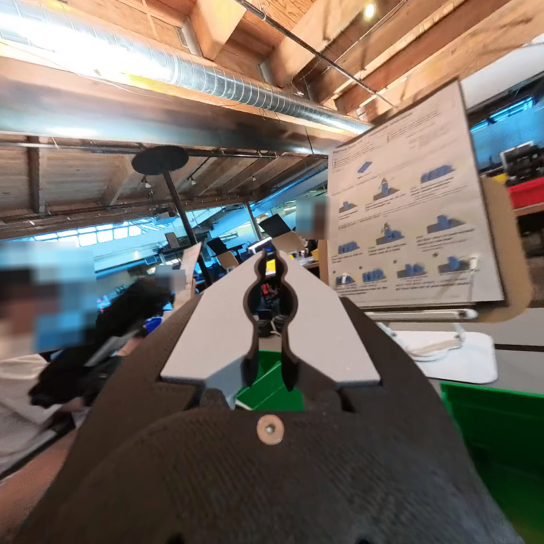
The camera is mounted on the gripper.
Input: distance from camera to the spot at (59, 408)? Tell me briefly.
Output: Roughly 0.78 m from the viewpoint.
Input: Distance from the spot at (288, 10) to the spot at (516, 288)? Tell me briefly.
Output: Straight line: 3.77 m.
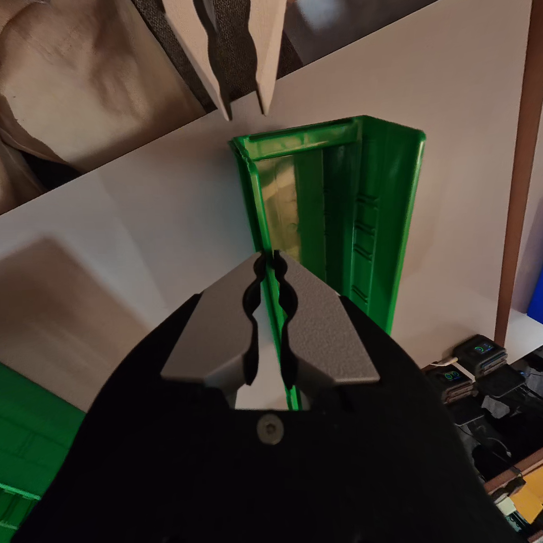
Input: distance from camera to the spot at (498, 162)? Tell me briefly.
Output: Roughly 0.33 m from the viewpoint.
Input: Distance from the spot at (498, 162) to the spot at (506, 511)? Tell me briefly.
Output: Straight line: 1.95 m.
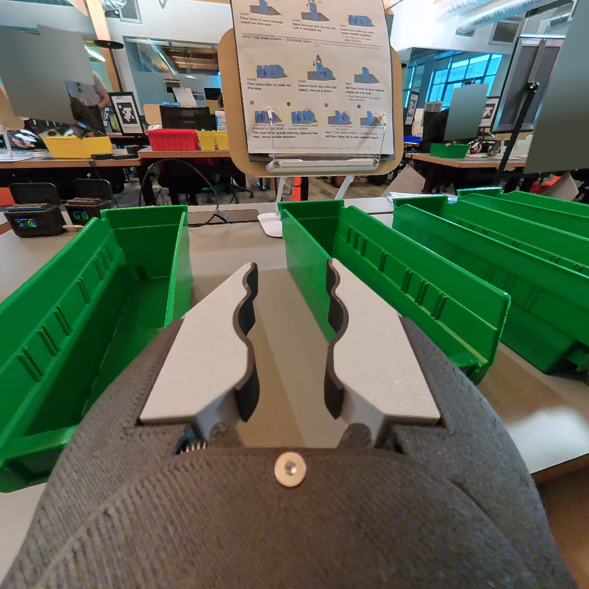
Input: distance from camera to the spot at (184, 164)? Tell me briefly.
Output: Roughly 2.01 m from the viewpoint.
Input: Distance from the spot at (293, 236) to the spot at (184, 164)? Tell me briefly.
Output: Straight line: 2.09 m.
